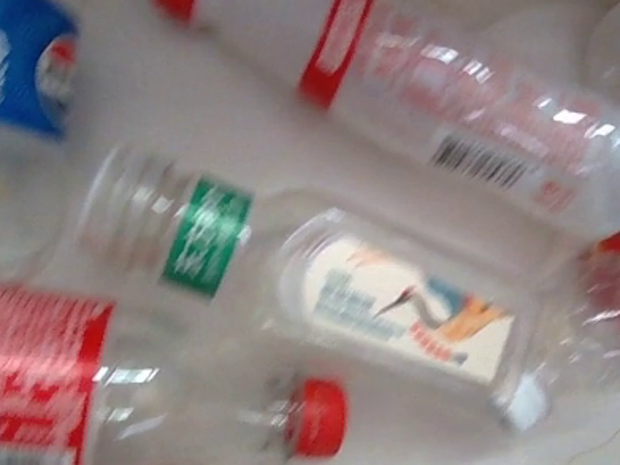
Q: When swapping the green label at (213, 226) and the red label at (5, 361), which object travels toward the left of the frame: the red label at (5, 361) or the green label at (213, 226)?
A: the green label
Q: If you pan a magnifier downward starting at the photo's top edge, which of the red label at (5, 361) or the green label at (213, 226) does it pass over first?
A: the green label
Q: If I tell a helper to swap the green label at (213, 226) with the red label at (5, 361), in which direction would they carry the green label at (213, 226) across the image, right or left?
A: left
